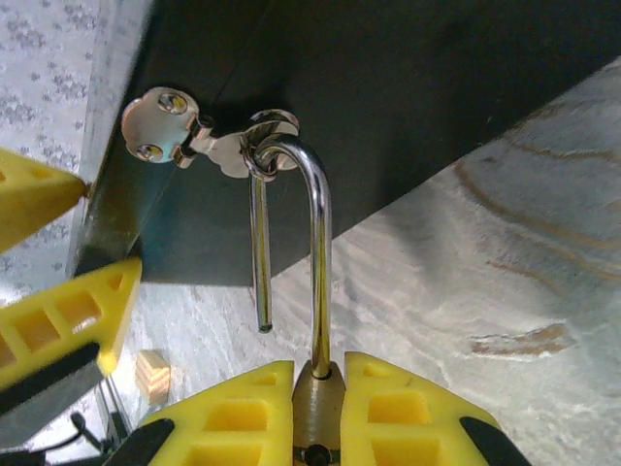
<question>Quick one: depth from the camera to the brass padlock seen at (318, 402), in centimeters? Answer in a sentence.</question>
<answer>The brass padlock seen at (318, 402) lies at roughly 7.9 cm from the camera.</answer>
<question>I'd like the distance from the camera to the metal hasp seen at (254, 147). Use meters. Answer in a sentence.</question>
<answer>The metal hasp seen at (254, 147) lies at roughly 0.084 m from the camera.</answer>
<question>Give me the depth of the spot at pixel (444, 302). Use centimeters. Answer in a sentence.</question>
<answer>The spot at pixel (444, 302) lies at roughly 10.8 cm from the camera.</answer>
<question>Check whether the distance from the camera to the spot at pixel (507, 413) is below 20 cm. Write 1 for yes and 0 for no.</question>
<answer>1</answer>
